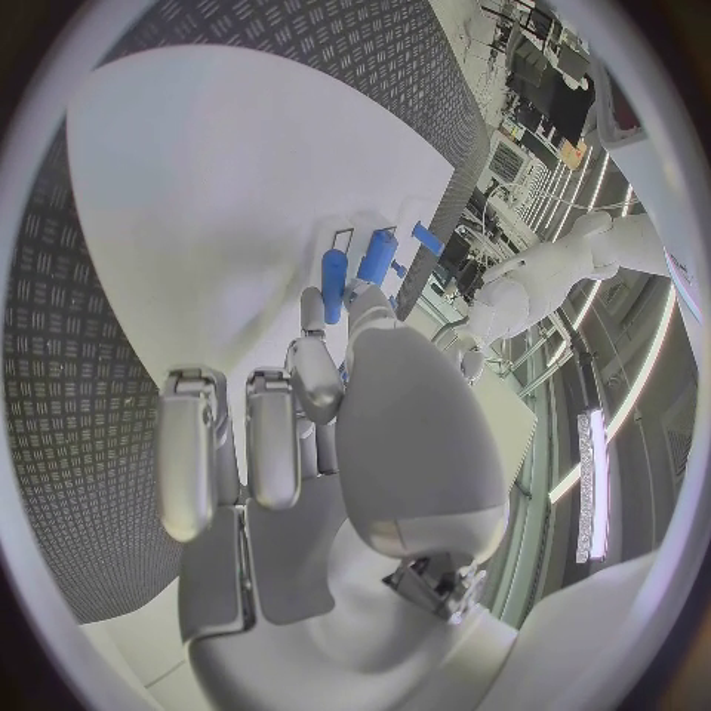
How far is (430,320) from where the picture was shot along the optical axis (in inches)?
45.05

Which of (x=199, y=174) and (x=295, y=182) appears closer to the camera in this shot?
(x=199, y=174)

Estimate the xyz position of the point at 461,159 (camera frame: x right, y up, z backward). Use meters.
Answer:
(0.187, 0.262, -0.241)

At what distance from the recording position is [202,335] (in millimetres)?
88

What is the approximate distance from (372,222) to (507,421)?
1.323 meters

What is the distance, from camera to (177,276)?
0.203ft

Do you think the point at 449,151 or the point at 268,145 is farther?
the point at 449,151

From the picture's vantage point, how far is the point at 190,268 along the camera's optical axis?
0.066 metres

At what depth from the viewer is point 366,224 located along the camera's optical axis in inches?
5.17

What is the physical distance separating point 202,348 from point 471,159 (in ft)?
1.627

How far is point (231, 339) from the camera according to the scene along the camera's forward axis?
0.109m

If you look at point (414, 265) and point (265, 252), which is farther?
point (414, 265)

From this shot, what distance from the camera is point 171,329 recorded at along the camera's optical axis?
0.071 meters

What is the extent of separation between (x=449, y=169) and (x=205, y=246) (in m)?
0.323

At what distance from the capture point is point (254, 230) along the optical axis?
0.082 metres

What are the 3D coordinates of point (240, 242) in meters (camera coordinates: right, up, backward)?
(-0.051, 0.042, -0.080)

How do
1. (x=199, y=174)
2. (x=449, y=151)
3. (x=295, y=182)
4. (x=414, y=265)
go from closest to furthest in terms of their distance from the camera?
(x=199, y=174) < (x=295, y=182) < (x=449, y=151) < (x=414, y=265)

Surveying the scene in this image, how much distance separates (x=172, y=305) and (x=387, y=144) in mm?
154

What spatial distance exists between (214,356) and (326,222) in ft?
0.315

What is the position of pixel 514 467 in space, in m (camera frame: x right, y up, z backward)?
(1.046, -0.570, -0.932)

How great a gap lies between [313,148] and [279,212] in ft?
0.103

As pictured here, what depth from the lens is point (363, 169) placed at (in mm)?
112

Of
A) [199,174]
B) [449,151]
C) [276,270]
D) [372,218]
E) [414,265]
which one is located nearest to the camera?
[199,174]
